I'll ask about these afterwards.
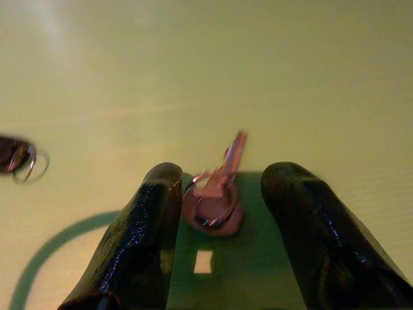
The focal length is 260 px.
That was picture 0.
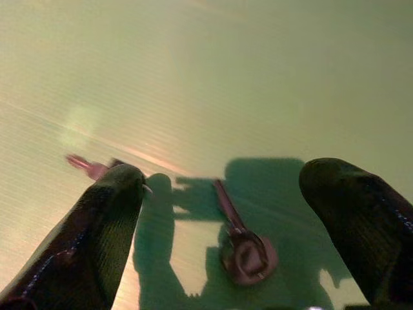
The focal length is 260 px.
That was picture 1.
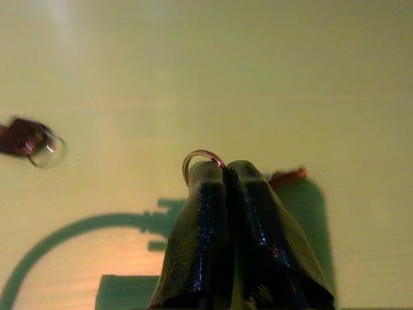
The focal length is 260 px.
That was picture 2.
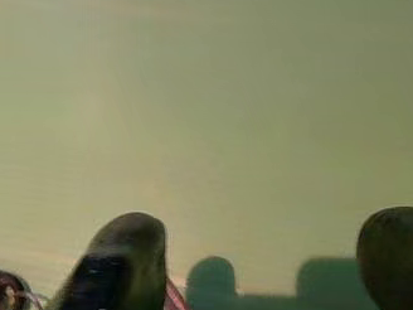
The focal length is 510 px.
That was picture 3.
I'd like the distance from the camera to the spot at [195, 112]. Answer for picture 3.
194 mm
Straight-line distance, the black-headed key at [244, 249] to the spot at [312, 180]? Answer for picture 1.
49 mm
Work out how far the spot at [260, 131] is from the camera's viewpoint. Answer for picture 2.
133 mm
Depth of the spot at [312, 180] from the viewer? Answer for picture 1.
97 mm
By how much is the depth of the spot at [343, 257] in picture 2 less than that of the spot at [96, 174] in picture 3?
72 mm
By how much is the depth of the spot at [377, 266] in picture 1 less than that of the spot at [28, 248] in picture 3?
98 mm
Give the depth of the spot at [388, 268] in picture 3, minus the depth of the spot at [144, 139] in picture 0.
-36 mm
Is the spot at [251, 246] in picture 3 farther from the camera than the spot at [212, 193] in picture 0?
Yes
